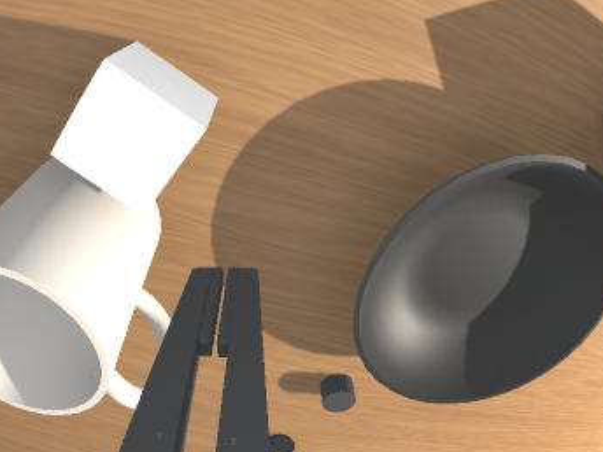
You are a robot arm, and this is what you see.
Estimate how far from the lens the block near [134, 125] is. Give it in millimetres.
about 155 mm
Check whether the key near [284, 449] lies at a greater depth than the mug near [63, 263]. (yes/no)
yes
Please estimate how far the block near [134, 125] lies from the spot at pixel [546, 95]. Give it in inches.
about 7.4 in
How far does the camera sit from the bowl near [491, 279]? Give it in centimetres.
about 25.2 cm
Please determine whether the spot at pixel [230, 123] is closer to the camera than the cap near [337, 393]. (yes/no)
yes
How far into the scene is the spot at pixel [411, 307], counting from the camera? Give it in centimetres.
about 25.5 cm
